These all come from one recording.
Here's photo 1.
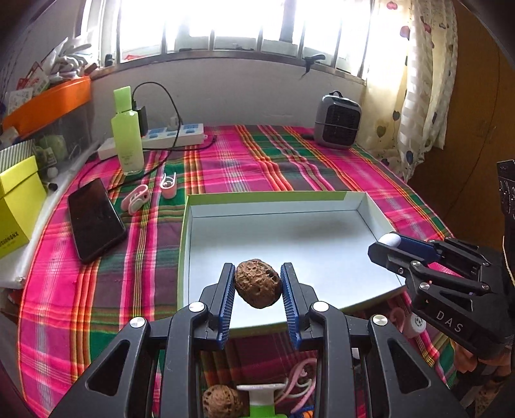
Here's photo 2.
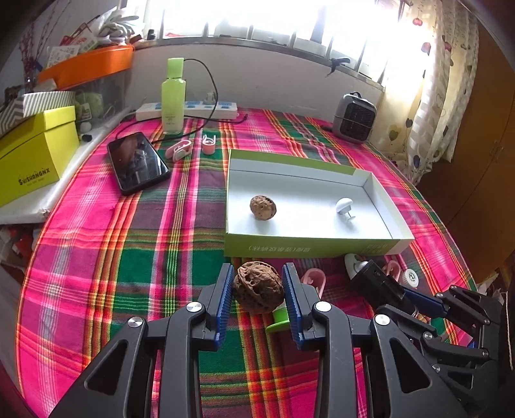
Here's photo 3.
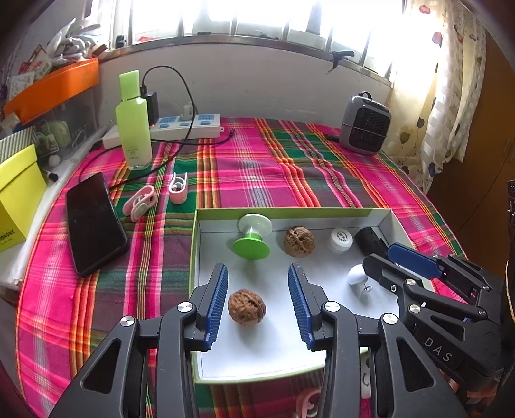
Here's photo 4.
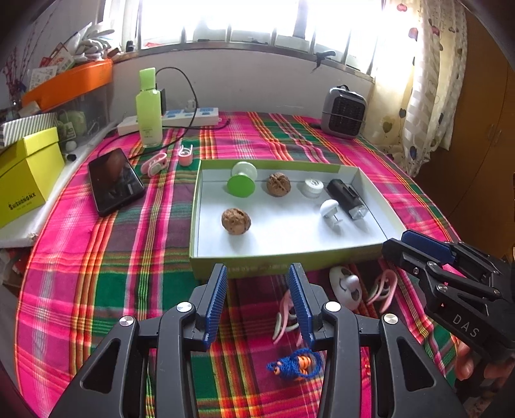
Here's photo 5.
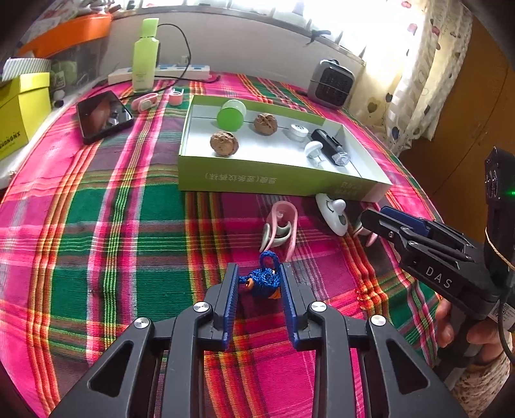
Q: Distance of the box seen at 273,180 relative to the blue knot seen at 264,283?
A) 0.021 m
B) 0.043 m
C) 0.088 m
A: C
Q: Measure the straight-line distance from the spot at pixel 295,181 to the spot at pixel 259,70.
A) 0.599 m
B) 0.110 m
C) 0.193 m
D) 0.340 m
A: A
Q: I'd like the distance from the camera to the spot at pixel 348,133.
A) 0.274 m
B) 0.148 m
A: A
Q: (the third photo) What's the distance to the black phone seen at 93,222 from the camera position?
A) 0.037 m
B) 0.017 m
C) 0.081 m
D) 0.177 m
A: D
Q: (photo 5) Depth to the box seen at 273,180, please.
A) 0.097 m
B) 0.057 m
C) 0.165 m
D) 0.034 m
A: C
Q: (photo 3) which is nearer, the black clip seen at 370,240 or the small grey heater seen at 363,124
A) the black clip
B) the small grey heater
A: A
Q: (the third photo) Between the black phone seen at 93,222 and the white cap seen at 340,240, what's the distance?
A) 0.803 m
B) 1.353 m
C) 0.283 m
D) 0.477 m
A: C
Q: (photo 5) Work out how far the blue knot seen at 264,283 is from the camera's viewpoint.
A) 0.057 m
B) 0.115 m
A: B
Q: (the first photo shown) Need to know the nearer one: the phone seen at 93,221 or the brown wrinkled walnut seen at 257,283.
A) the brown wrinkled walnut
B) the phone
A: A
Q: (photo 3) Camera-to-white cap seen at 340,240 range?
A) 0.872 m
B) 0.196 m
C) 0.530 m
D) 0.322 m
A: B
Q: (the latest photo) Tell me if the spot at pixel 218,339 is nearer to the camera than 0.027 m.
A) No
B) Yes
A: A
